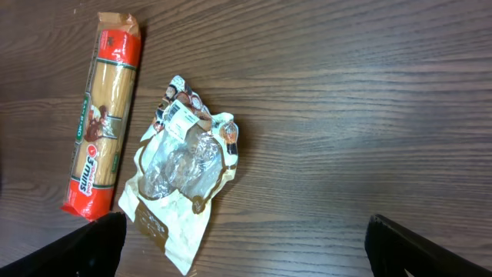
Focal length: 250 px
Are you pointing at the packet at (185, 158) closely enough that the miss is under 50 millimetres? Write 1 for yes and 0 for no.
0
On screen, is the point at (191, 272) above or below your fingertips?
Below.
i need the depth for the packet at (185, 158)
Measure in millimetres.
Roughly 301 millimetres.
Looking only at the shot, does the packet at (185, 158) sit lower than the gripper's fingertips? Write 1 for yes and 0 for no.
0.
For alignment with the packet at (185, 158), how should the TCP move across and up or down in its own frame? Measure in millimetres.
71 millimetres left, 78 millimetres down.
